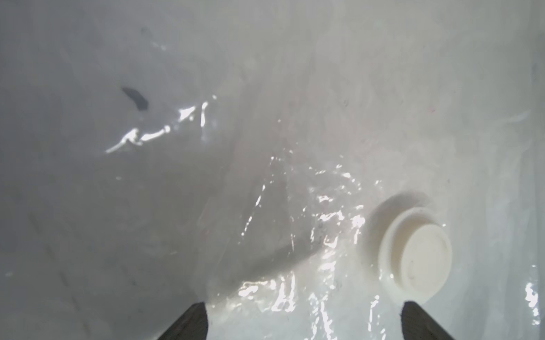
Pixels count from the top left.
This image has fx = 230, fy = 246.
[INFO] camera depth of the point at (319,35): 105 millimeters
[INFO] the point at (544,88) distance from lens: 175 millimeters
[INFO] camera-to-point at (332,135) distance: 115 millimeters
